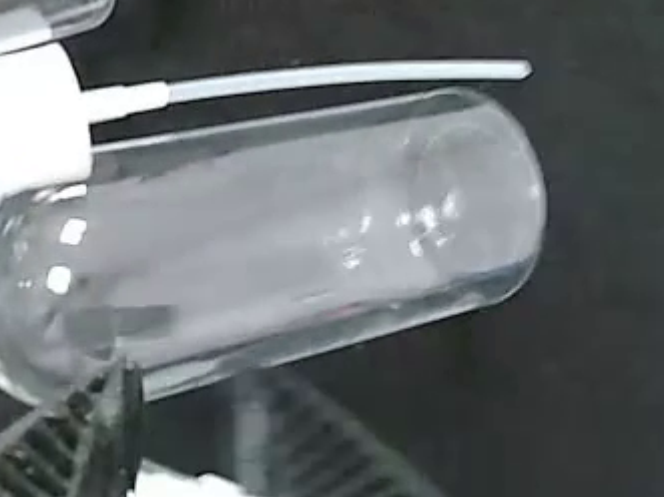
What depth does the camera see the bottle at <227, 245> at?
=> 13.7 cm
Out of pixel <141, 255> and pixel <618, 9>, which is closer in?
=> Pixel <141, 255>
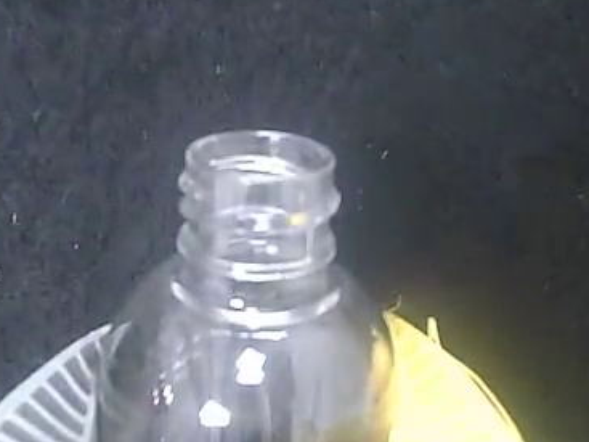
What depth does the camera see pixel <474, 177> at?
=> 17.3 cm
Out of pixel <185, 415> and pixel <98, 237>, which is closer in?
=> Pixel <185, 415>
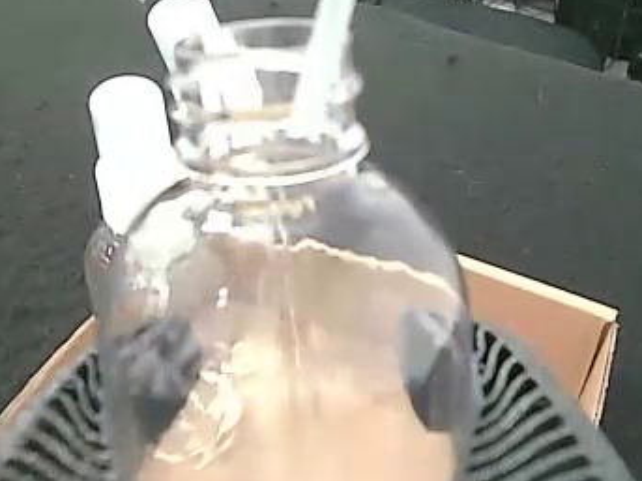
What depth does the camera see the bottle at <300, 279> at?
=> 9.7 cm
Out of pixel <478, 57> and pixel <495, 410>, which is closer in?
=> Pixel <495, 410>
